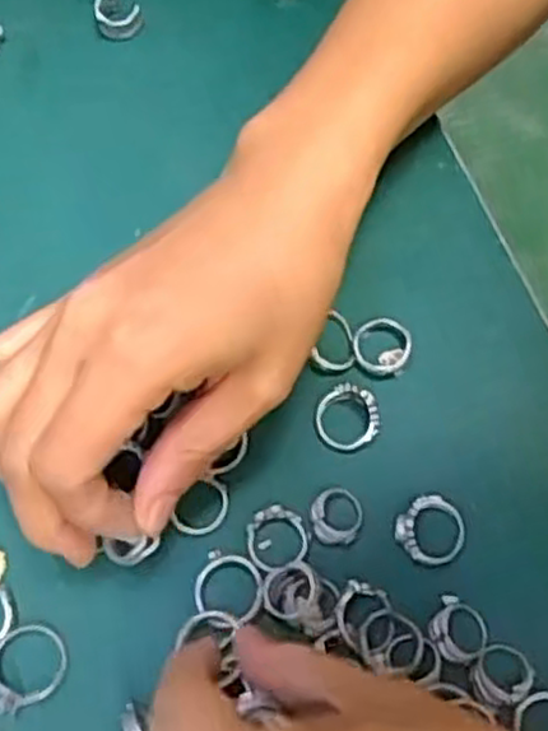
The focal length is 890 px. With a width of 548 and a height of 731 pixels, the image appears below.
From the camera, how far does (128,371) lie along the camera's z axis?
0.762ft

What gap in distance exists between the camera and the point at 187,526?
0.986ft

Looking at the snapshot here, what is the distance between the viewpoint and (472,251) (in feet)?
1.102

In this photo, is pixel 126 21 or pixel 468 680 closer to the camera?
pixel 468 680

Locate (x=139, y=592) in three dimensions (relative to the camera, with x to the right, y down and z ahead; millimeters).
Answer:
(-41, 71, 295)

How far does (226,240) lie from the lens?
0.819 feet

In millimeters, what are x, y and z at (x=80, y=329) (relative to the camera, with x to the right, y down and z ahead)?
(-50, -10, 239)

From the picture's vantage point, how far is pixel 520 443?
306mm

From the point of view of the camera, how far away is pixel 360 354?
1.040ft

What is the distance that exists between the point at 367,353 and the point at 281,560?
0.256 feet

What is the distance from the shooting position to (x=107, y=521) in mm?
258

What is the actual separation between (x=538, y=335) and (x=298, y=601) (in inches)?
4.99

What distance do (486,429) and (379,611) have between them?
0.072 meters

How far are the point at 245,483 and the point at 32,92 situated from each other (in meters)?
0.191

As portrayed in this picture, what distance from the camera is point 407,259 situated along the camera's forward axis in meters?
0.334

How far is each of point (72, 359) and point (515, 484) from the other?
0.155 metres

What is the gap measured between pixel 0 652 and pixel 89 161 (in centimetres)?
18.5

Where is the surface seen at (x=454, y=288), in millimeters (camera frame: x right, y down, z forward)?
(69, -29, 328)

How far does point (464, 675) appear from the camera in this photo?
27.5cm
